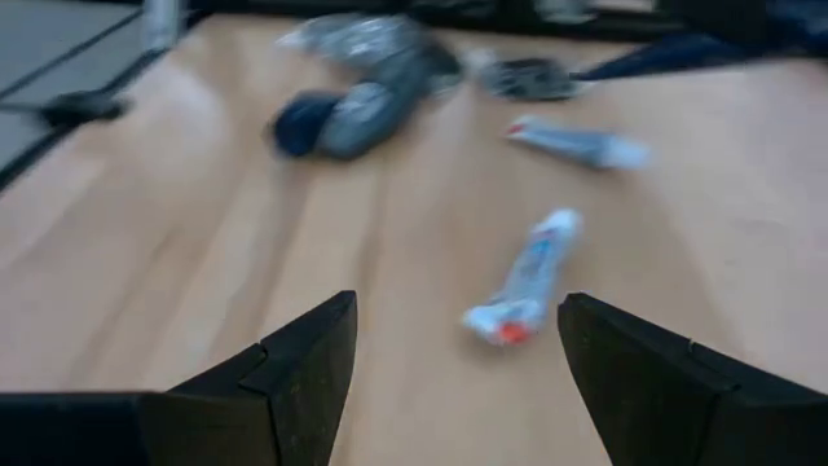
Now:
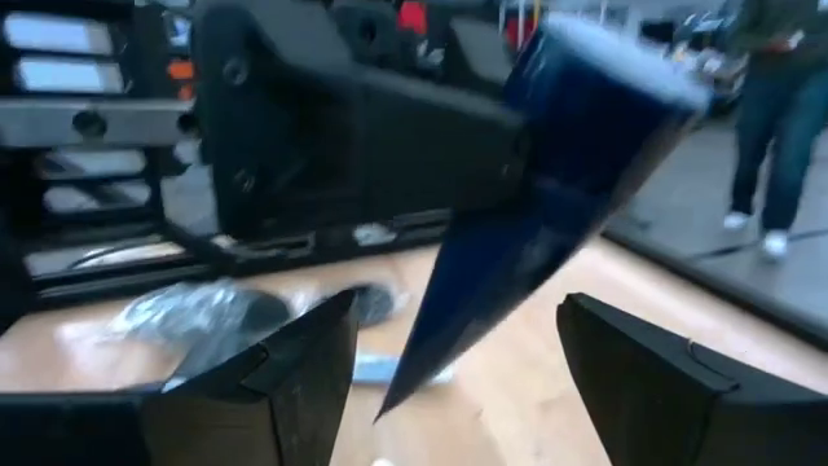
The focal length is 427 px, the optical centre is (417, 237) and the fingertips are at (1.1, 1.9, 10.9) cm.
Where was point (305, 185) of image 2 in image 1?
out of view
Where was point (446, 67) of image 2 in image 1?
out of view
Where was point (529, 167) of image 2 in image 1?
out of view
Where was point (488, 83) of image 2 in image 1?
out of view
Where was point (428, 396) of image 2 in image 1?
[608, 179]
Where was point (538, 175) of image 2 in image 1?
out of view
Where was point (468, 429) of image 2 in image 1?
[653, 221]
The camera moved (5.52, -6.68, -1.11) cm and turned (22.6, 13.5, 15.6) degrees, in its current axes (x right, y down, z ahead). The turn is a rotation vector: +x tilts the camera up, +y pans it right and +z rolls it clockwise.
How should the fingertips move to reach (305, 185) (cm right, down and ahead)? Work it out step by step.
In image 1: out of view, so can't triangulate
Depth ≈ 9.3 cm
Right of the camera = (x - centre x) · depth / focal length = (305 - 417) · 9.3 / 427 = -2.4 cm
Down from the camera = (y - centre y) · depth / focal length = (185 - 237) · 9.3 / 427 = -1.1 cm
From the fingertips = (right, down, depth) - fingertips = (-2.4, -1.1, 9.3) - (1.1, 1.9, 10.9) = (-3.5, -3.0, -1.6) cm
Between the fingers? no
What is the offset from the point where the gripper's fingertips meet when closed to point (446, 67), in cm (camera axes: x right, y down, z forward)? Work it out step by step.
In image 1: out of view, so can't triangulate
Depth ≈ 12.7 cm
Right of the camera = (x - centre x) · depth / focal length = (446 - 417) · 12.7 / 427 = 0.9 cm
Down from the camera = (y - centre y) · depth / focal length = (67 - 237) · 12.7 / 427 = -5.1 cm
From the fingertips = (right, down, depth) - fingertips = (0.9, -5.1, 12.7) - (1.1, 1.9, 10.9) = (-0.2, -7.0, 1.8) cm
Between the fingers? no
